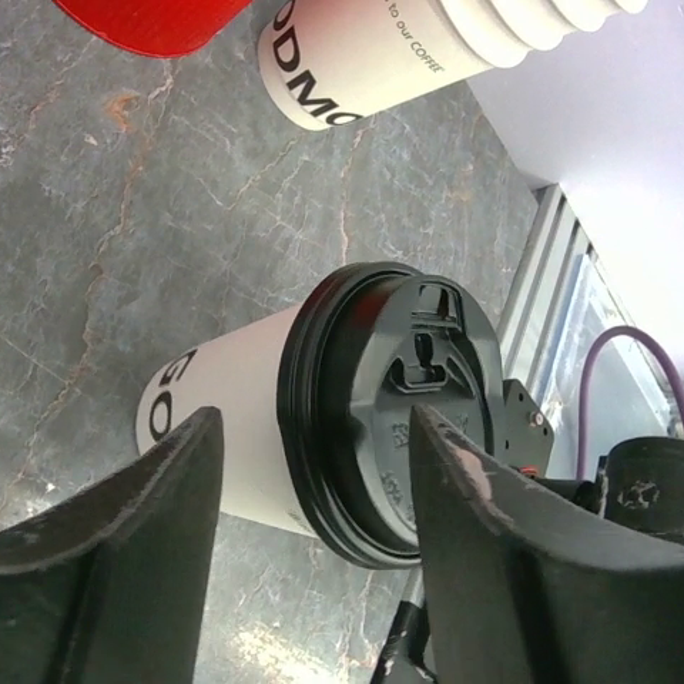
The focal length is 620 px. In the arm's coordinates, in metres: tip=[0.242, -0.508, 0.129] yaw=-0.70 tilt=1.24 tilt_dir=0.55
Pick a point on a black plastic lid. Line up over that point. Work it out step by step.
Black plastic lid: pixel (389, 349)
Spot straight below the gripper: (313, 420)
Error right in the picture ≈ 0.015 m
Error up in the picture ≈ 0.018 m
Picture right, in the arm's axes = (cos(yaw), sin(yaw)) = (cos(-0.70), sin(-0.70)) = (0.765, -0.644)
Picture up, in the arm's axes = (-sin(yaw), cos(yaw)) = (0.644, 0.765)
Move = error right · picture right + error up · picture up = 0.015 · (0.765, -0.644) + 0.018 · (0.644, 0.765) = (0.023, 0.004) m
Goal = tip + move = (0.242, -0.508) + (0.023, 0.004) = (0.265, -0.504) m
Distance to move = √(0.023² + 0.004²) = 0.023 m
Already lined up (within 0.02 m)? 0.023 ≥ 0.02, so no
